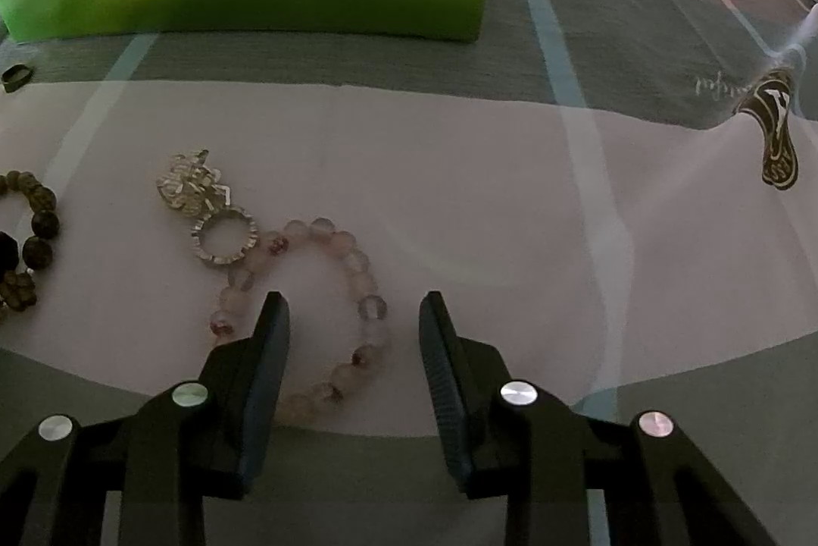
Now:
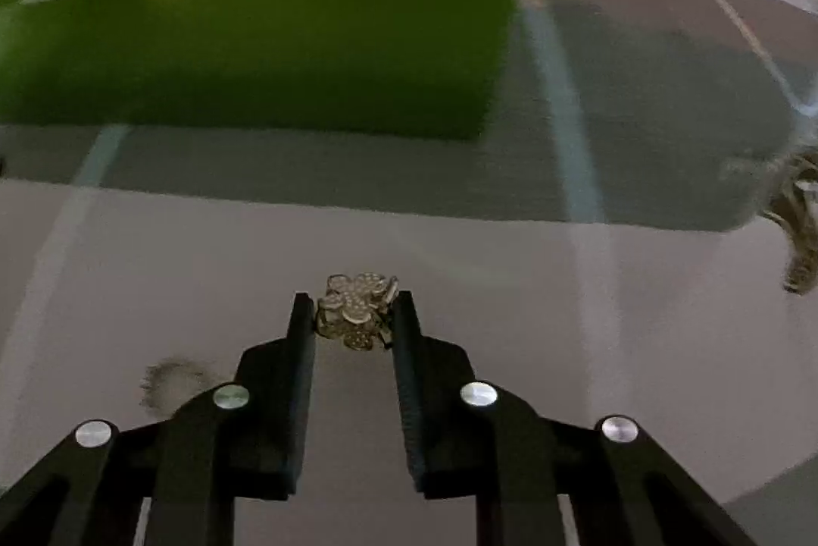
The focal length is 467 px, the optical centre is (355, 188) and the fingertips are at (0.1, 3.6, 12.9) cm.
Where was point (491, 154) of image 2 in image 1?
[485, 54]
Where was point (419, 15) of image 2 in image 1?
out of view
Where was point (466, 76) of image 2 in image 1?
out of view
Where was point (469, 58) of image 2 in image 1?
out of view
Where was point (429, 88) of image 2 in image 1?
out of view
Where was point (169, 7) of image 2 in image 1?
out of view
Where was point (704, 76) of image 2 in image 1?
[678, 19]
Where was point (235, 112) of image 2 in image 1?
[256, 17]
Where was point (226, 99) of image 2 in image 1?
[250, 5]
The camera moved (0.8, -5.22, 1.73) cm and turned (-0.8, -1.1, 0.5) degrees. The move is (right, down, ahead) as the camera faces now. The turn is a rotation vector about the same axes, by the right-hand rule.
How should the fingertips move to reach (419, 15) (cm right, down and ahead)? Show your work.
Match in image 1: out of view, so can't triangulate
Estimated depth ≈ 14.4 cm
Right of the camera ≈ 2.1 cm
Down from the camera ≈ -5.6 cm
Offset = (right, down, depth) - fingertips = (2.1, -5.6, 14.4) - (0.1, 3.6, 12.9) = (2.0, -9.2, 1.5) cm
Between the fingers? no
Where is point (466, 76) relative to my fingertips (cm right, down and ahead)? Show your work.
Match in image 1: out of view, so can't triangulate
Estimated depth ≈ 16.2 cm
Right of the camera ≈ 4.0 cm
Down from the camera ≈ -4.1 cm
Offset = (right, down, depth) - fingertips = (4.0, -4.1, 16.2) - (0.1, 3.6, 12.9) = (3.9, -7.7, 3.3) cm
Between the fingers? no
